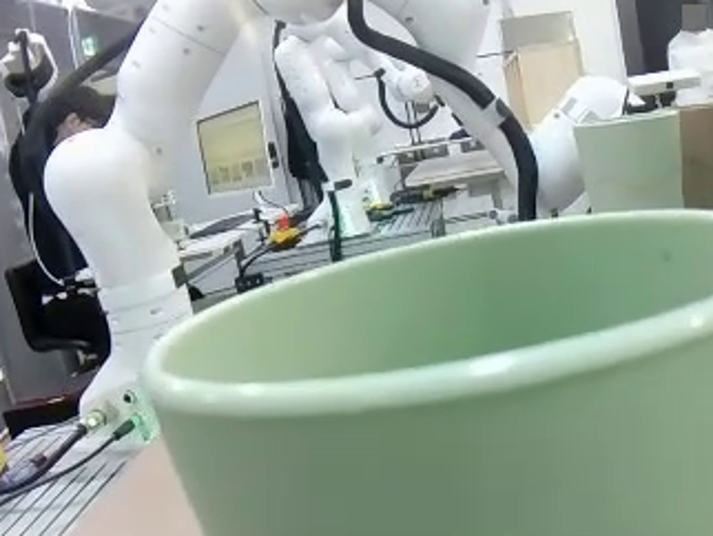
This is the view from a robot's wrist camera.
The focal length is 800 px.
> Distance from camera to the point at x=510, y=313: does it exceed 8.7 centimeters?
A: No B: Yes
B: Yes
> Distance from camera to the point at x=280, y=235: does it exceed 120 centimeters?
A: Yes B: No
A: Yes
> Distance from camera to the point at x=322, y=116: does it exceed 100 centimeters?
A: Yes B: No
A: Yes
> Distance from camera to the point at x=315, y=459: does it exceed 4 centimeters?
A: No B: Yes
B: Yes
